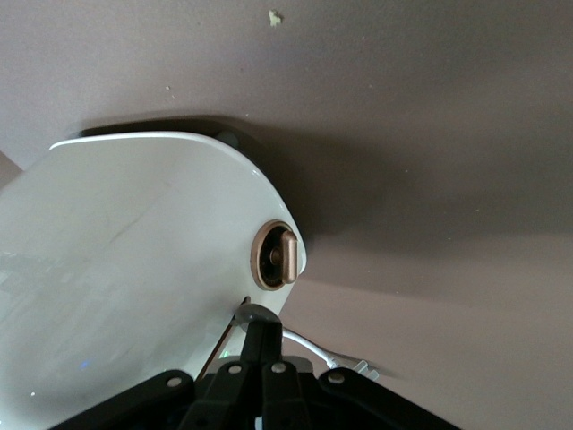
- From the camera's viewpoint, is the round brown dial at (273, 256) closer in than the small pale-grey toaster button at (253, 313)? Write 1 for yes and 0 for no.
- 0
- What's the distance from my viewpoint to the spot at pixel (521, 217)?
- The z-distance from the camera to the spot at pixel (521, 217) is 158 mm.
- How far from the round brown dial at (273, 256) is the small pale-grey toaster button at (253, 313)?
- A straight line from the small pale-grey toaster button at (253, 313) to the round brown dial at (273, 256) would be 38 mm long.
- Work out whether the spot at pixel (440, 327) or the spot at pixel (211, 167) is the more distant one.
- Between the spot at pixel (440, 327) and the spot at pixel (211, 167), the more distant from the lens is the spot at pixel (440, 327).
- Which is nearer in depth, the spot at pixel (128, 113) or the spot at pixel (217, 375)?
- Of the spot at pixel (217, 375) and the spot at pixel (128, 113), the one nearer the lens is the spot at pixel (217, 375).
- Tell me how far into the scene the spot at pixel (266, 256) sits, measured from the camera.
- The depth of the spot at pixel (266, 256) is 186 mm.
- Work out how far the spot at pixel (29, 51) is from the camera's viewpoint.
- Seen from the camera, the spot at pixel (29, 51) lies at a depth of 225 mm.
